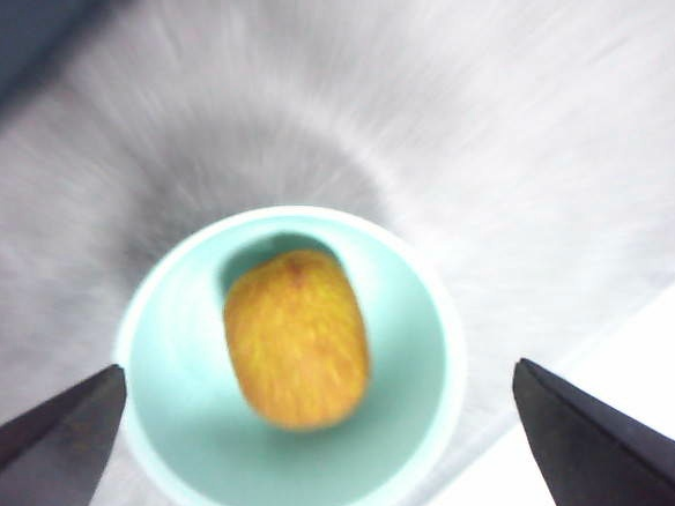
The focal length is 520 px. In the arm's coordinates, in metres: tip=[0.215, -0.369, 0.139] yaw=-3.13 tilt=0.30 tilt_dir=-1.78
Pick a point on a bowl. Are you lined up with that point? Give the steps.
Bowl: at (311, 486)
Where the gripper would land: (312, 315)
Error right in the picture: about 0.000 m
Error up in the picture: about -0.072 m
Picture right, in the arm's axes = (cos(yaw), sin(yaw)) = (cos(-3.13), sin(-3.13)) = (-1.000, -0.012)
Picture up, in the arm's axes = (-sin(yaw), cos(yaw)) = (0.012, -1.000)
Move = error right * picture right + error up * picture up = 0.000 * (-1.000, -0.012) + (-0.072) * (0.012, -1.000) = (-0.001, 0.072) m
Goal = tip + move = (0.215, -0.369) + (-0.001, 0.072) = (0.214, -0.297) m
Length of the move = sqrt((-0.001)^2 + 0.072^2) = 0.072 m
Lined up (within 0.02 m)? 0.072 >= 0.02, so no
